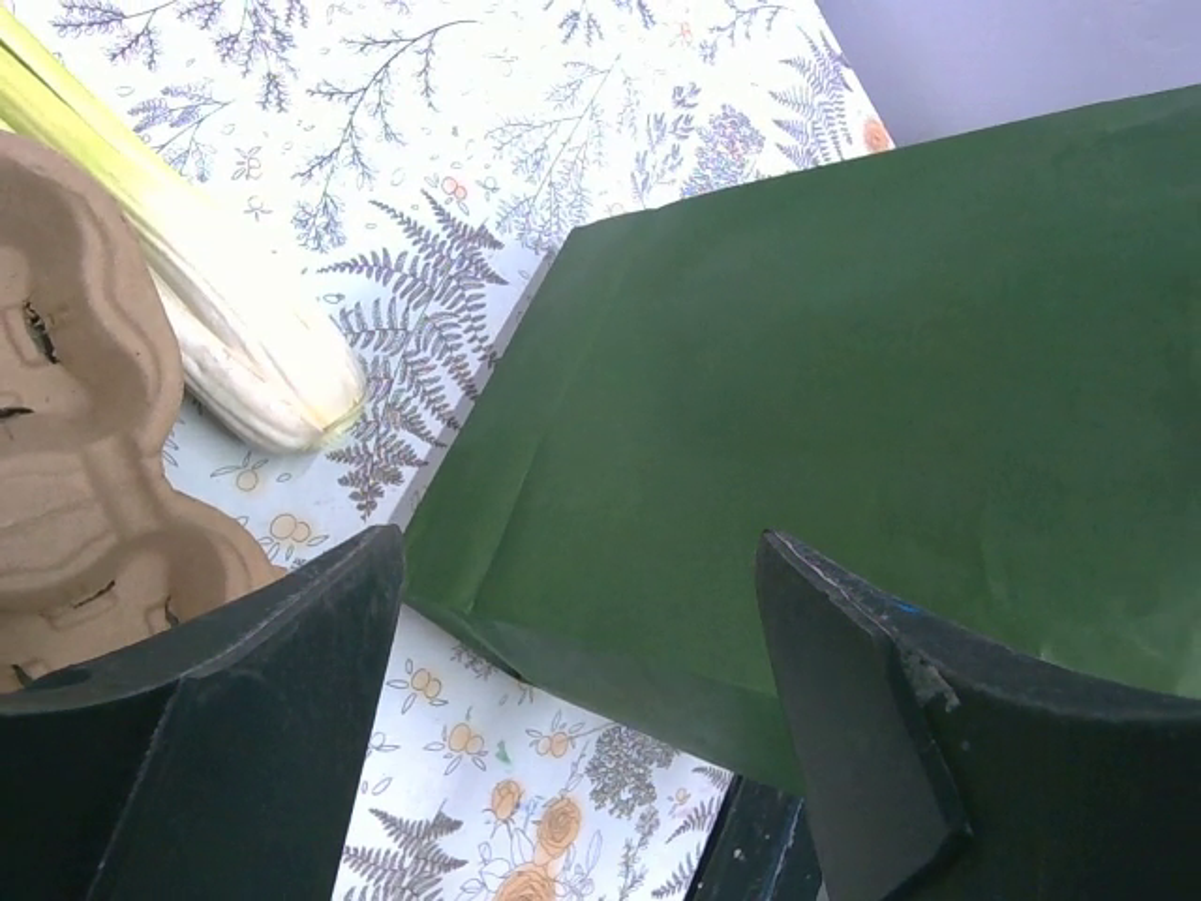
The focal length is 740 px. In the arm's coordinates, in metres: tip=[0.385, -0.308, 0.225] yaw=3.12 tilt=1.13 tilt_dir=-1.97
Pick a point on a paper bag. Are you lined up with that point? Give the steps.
Paper bag: pixel (914, 361)
Going straight down, the gripper lands at: (282, 543)
Gap right in the picture ≈ 0.109 m
Gap up in the picture ≈ 0.053 m
Picture right, in the arm's axes = (cos(yaw), sin(yaw)) = (cos(3.12), sin(3.12)) = (-1.000, 0.022)
Picture up, in the arm's axes = (-sin(yaw), cos(yaw)) = (-0.022, -1.000)
Move = gap right × picture right + gap up × picture up = 0.109 × (-1.000, 0.022) + 0.053 × (-0.022, -1.000) = (-0.110, -0.051) m
Target = tip + move = (0.385, -0.308) + (-0.110, -0.051) = (0.275, -0.359) m
Length of the move = √((-0.110)² + (-0.051)²) = 0.121 m
Lined up (within 0.02 m)? 0.121 ≥ 0.02, so no
